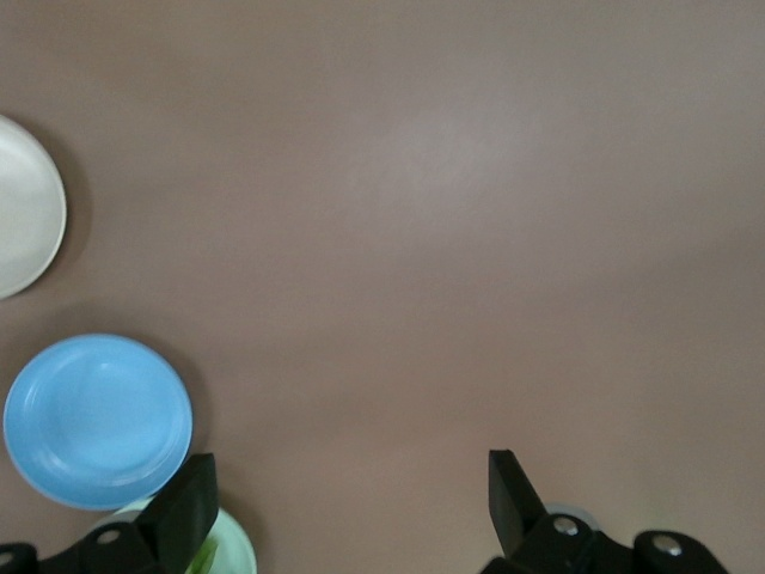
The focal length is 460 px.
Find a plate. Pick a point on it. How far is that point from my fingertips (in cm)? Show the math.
Where the fingertips would meet: at (354, 457), depth ~ 16.4 cm
Plate: at (97, 421), depth ~ 52.2 cm
Ahead = object depth - fingertip depth = 52.2 - 16.4 = 35.8 cm
Right of the fingertips ~ -31.7 cm
Down from the fingertips ~ 9.1 cm
Total distance = sqrt(ahead**2 + right**2 + down**2) = sqrt(35.8**2 + (-31.7)**2 + 9.1**2) = 48.7 cm
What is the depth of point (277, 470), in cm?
55.8
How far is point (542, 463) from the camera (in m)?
0.59
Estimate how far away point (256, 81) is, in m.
0.51
